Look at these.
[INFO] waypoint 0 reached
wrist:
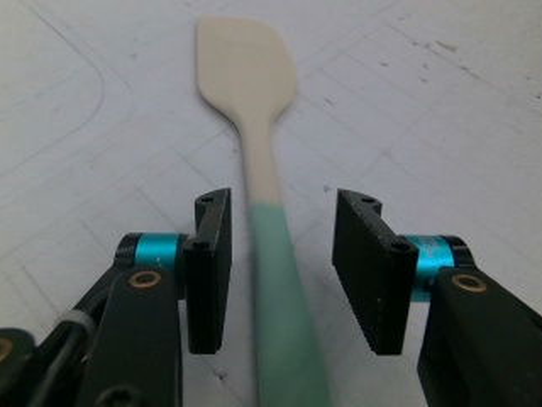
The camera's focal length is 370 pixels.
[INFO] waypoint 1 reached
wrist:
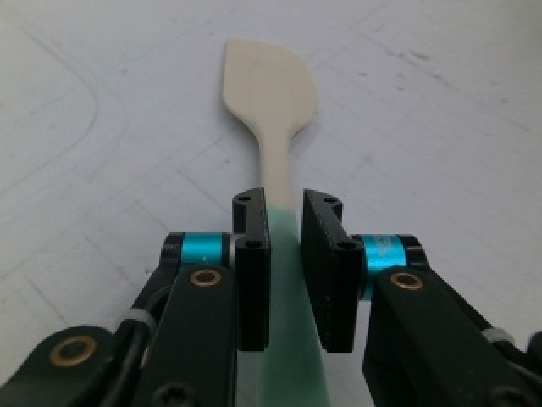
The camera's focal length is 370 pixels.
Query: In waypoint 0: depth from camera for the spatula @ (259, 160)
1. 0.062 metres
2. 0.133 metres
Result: 2.
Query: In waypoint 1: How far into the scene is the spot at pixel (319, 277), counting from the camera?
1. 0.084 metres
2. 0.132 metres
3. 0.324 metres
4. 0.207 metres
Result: 1.
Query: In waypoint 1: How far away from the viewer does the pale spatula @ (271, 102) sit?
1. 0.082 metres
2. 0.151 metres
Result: 2.
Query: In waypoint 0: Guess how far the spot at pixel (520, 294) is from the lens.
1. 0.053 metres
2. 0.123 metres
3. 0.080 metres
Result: 2.
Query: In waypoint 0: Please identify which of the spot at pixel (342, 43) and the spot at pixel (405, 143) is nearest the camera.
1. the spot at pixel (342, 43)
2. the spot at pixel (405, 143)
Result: 2.
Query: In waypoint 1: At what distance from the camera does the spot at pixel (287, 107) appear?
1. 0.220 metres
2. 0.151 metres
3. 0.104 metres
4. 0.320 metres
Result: 2.
